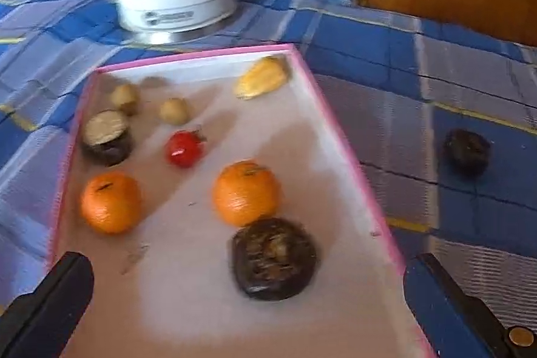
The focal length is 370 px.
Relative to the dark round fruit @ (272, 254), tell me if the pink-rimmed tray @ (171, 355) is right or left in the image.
Left.
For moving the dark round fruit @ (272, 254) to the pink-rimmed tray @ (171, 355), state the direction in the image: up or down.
Down.
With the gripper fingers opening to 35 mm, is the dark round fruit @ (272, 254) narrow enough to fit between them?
No.
